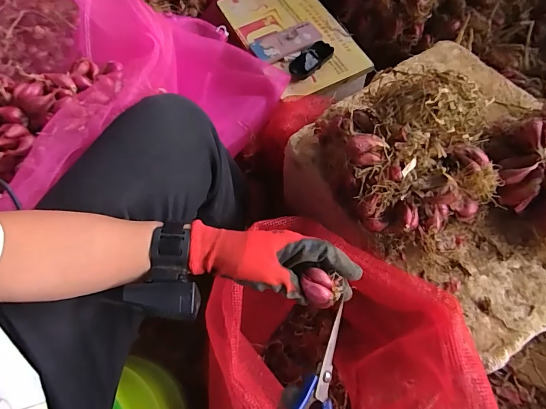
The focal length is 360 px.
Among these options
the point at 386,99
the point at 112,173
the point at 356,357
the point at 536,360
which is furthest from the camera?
the point at 536,360

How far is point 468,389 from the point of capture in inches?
15.13

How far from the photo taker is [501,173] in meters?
0.501

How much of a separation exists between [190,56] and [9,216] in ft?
2.024

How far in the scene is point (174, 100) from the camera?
431mm

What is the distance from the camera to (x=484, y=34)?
0.910 metres

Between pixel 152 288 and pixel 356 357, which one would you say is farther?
pixel 356 357

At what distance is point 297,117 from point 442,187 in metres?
0.340

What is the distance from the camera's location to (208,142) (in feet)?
1.393

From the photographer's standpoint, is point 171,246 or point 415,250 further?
point 415,250

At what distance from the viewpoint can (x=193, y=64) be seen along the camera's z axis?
2.826ft

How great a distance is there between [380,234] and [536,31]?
954 millimetres

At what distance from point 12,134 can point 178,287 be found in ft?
1.102

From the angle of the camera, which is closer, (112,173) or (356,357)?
(112,173)

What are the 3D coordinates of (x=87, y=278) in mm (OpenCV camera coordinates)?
(-176, 70, 342)

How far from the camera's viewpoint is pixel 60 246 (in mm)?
330

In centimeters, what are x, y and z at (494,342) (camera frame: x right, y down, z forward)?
(28.7, 18.0, 47.3)

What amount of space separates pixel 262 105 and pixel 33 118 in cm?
42.3

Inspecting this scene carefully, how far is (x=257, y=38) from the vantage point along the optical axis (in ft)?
2.983

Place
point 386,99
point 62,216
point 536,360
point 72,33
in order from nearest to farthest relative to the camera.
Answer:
point 62,216, point 386,99, point 536,360, point 72,33

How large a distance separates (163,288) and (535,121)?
52.0cm

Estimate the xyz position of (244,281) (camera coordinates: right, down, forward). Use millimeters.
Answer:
(-28, 77, 364)

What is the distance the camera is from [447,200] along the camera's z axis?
470 mm
